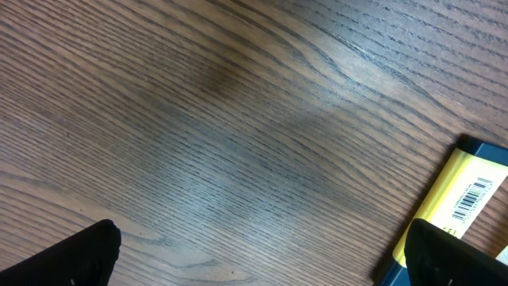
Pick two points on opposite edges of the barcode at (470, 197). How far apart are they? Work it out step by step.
Real span: about 2.5 cm
Edge pixels: (455, 218), (485, 179)
Apparent span = sqrt((485 - 455)^2 + (218 - 179)^2) = 49 px
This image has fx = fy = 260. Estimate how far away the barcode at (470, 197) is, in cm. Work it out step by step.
Depth = focal length * real span / apparent span = 260 * 2.5 / 49 = 13.3 cm
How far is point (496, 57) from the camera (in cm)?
12.3
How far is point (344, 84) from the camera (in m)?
0.135
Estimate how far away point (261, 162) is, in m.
0.155
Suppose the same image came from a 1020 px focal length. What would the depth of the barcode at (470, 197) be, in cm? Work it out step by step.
Depth = focal length * real span / apparent span = 1020 * 2.5 / 49 = 52.0 cm
